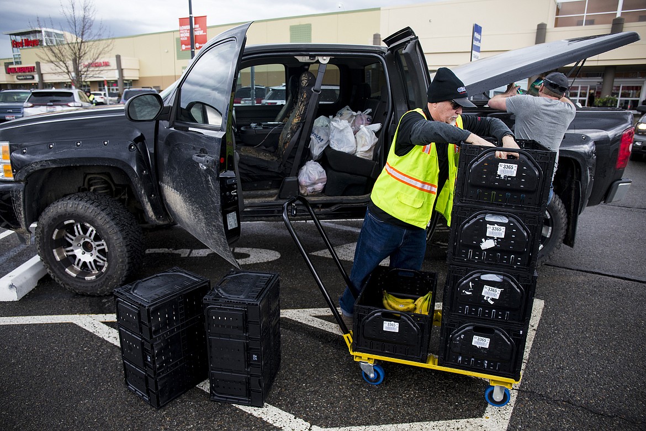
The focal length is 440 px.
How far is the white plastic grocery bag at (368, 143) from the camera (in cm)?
431.6
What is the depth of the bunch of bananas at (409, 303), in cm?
277.7
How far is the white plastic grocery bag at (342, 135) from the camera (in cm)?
434.0
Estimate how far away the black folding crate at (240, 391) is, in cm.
248.4
